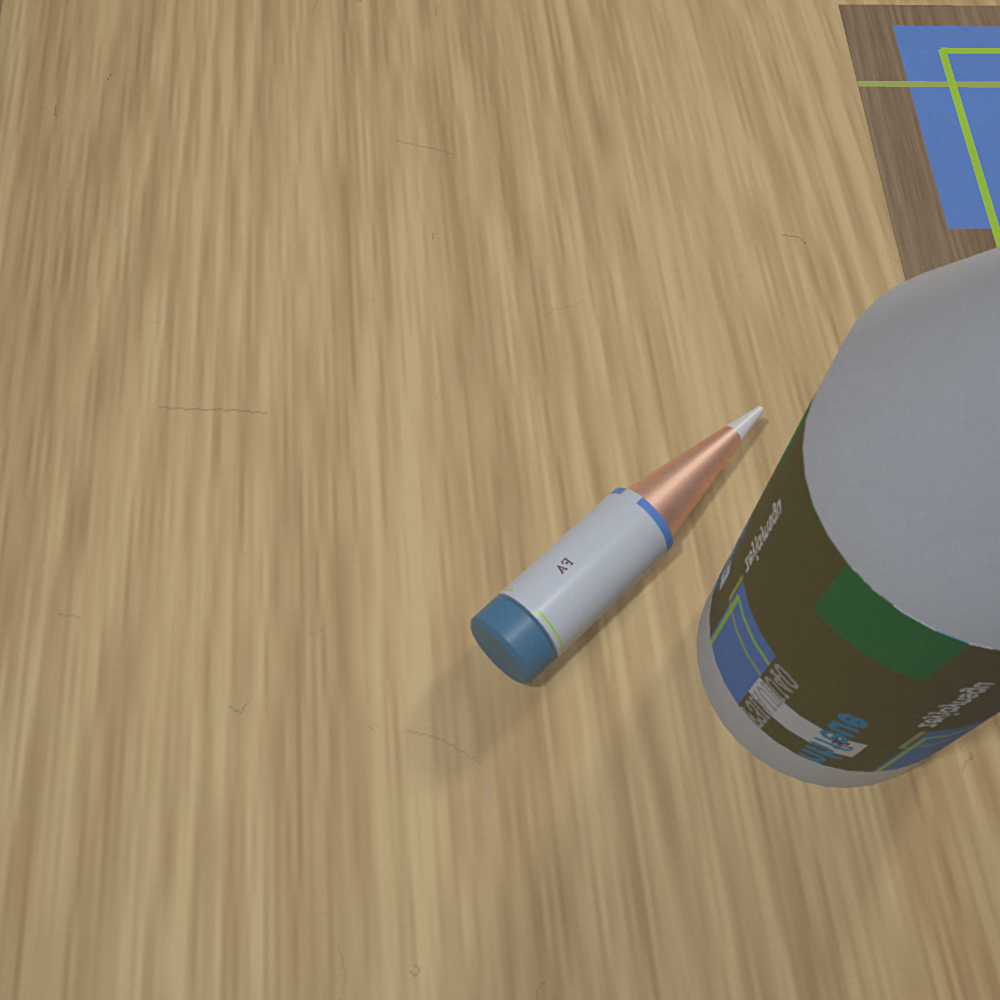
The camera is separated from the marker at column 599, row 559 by 23.1 centimetres.
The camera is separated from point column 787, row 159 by 31.2 centimetres.
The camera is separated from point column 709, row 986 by 21.0 centimetres.
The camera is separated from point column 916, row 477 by 14.0 centimetres.
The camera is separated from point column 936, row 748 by 20.5 centimetres.
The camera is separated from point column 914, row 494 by 14.0 centimetres.
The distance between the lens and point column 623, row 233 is 29.7 centimetres.
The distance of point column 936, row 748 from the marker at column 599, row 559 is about 7.6 centimetres.
